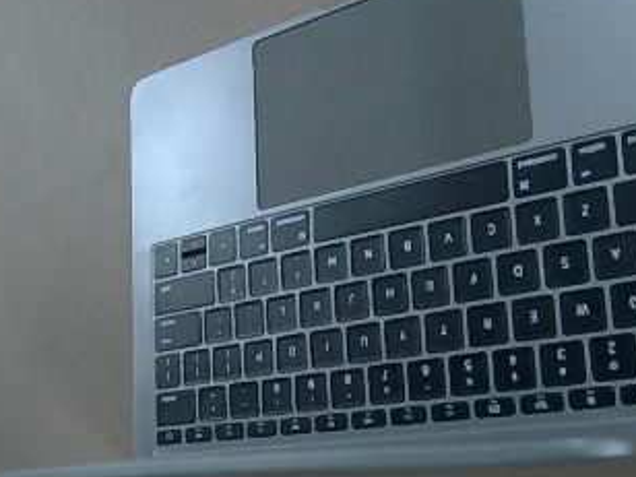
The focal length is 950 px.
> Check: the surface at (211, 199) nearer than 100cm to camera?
yep
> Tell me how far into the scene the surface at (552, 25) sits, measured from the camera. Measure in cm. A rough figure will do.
38cm
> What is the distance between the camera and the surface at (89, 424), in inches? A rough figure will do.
20in
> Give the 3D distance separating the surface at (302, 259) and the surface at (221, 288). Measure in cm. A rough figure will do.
5cm
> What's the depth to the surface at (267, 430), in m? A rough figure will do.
0.43m
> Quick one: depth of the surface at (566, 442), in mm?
348mm
